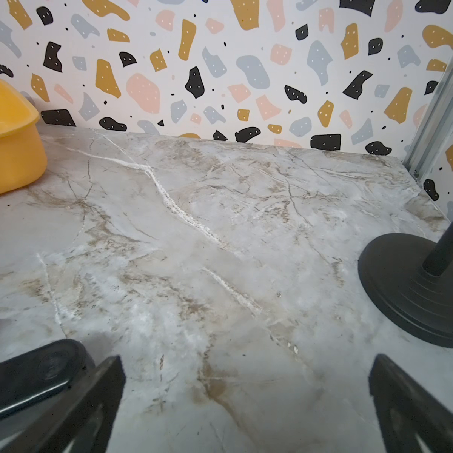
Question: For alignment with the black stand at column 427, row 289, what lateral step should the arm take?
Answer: Right: 0.155 metres

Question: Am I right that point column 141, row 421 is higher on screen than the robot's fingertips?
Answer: No

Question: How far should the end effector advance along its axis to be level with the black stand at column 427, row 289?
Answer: Around 0.113 metres

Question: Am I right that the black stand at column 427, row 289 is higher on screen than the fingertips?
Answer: Yes

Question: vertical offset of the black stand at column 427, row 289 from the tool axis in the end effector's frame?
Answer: Down: 0.058 metres

